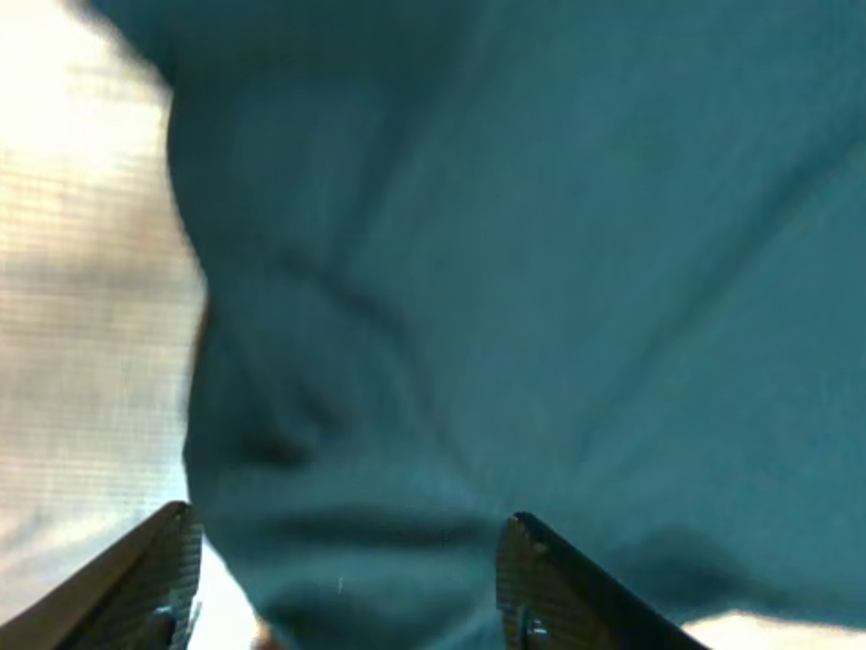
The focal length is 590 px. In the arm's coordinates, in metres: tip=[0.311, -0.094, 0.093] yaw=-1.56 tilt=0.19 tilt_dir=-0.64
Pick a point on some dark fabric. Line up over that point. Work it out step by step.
Dark fabric: at (554, 210)
Where the gripper would land: (315, 337)
Offset right in the picture ≈ 0.077 m
Offset up in the picture ≈ 0.041 m
Picture right, in the arm's axes = (cos(yaw), sin(yaw)) = (cos(-1.56), sin(-1.56)) = (0.011, -1.000)
Picture up, in the arm's axes = (-sin(yaw), cos(yaw)) = (1.000, 0.011)
Move = offset right * picture right + offset up * picture up = 0.077 * (0.011, -1.000) + 0.041 * (1.000, 0.011) = (0.042, -0.077) m
Target = tip + move = (0.311, -0.094) + (0.042, -0.077) = (0.353, -0.171) m
Length of the move = sqrt(0.042^2 + (-0.077)^2) = 0.088 m
Already lined up (within 0.02 m)? 0.088 >= 0.02, so no
